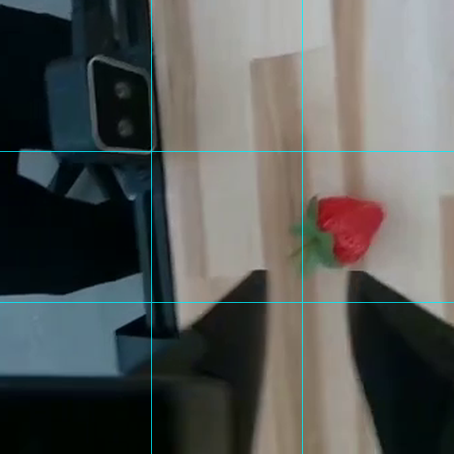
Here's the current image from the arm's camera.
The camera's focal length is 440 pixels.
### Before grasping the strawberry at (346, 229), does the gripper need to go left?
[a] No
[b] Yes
[a]

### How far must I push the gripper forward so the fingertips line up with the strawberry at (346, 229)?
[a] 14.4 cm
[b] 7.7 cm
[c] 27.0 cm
[b]

